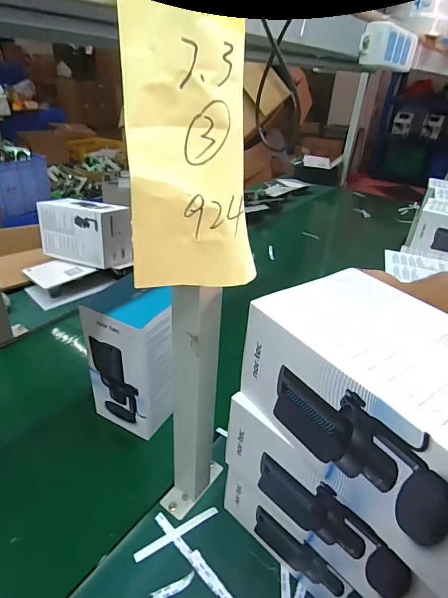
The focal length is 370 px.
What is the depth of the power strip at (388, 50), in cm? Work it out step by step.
Opposite edges: (359, 45), (417, 45)
Real size ≈ 8.8 cm
Apparent size = 417 - 359 = 58 px
Depth = focal length * real size / apparent size = 370 * 8.8 / 58 = 56.1 cm
